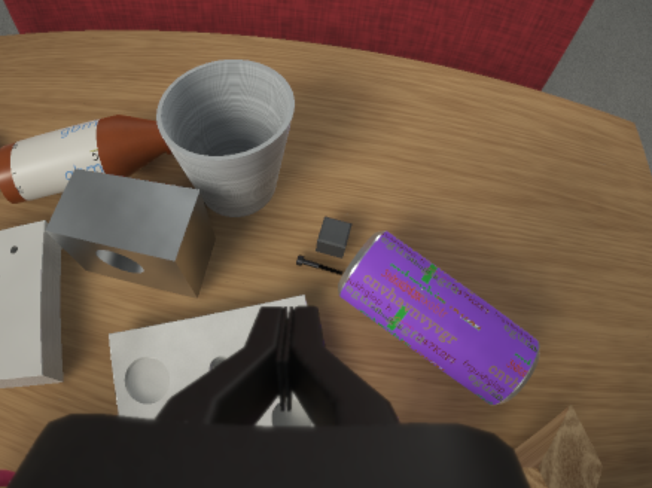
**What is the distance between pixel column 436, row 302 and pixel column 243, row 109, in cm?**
19

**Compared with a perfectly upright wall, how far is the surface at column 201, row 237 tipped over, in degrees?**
0

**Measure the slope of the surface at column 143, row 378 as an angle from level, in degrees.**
0

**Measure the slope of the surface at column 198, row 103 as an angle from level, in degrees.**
81

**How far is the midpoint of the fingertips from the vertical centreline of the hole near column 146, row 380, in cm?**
9

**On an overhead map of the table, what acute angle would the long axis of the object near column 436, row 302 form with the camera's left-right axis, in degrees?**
37

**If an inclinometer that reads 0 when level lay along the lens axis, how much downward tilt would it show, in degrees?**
64

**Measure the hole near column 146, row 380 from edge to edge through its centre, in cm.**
3

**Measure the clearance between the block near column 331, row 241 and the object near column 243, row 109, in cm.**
4

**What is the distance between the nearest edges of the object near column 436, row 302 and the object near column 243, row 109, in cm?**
8

